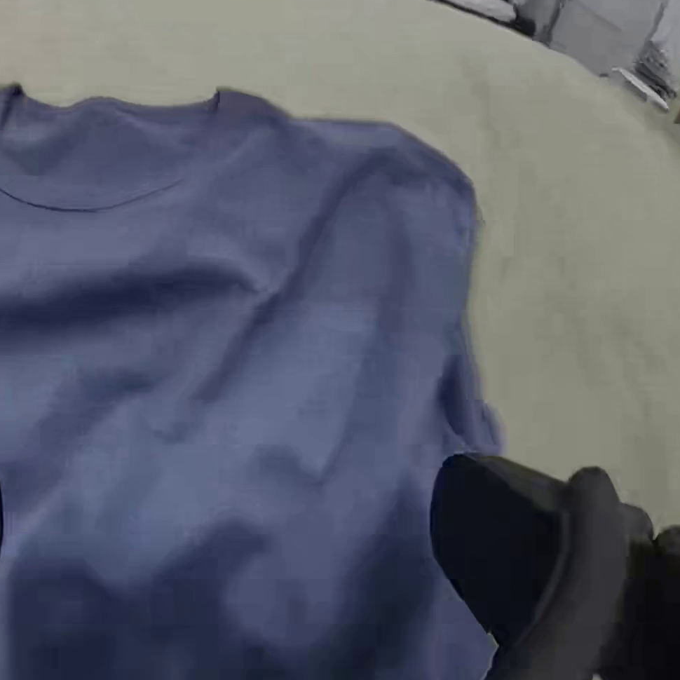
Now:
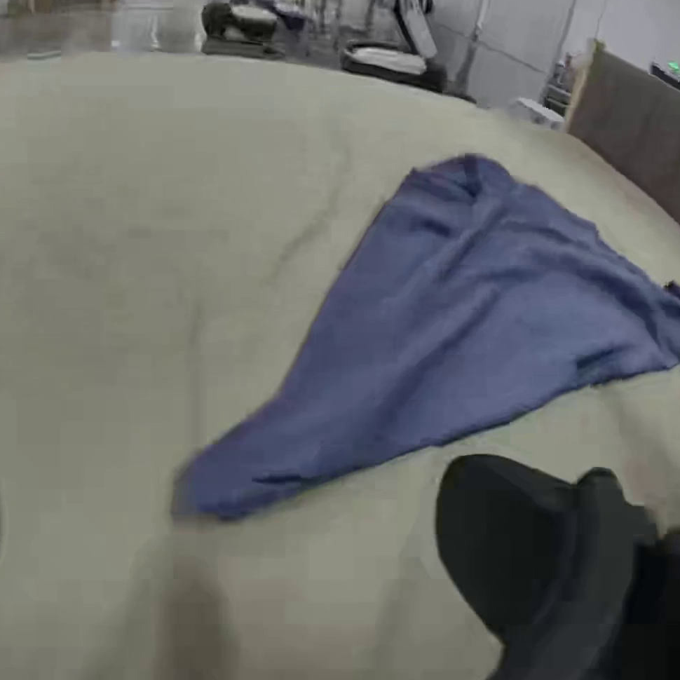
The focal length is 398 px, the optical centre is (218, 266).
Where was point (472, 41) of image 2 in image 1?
out of view
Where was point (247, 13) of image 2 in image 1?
out of view
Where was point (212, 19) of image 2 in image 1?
out of view
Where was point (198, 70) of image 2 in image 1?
out of view
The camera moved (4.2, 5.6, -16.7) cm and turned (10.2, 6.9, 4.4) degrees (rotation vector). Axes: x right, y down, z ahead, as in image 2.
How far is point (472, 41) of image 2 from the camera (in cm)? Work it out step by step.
In image 1: out of view, so can't triangulate
Estimated depth ~ 264.3 cm
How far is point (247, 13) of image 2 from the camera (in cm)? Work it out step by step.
In image 1: out of view, so can't triangulate
Estimated depth ~ 314.3 cm
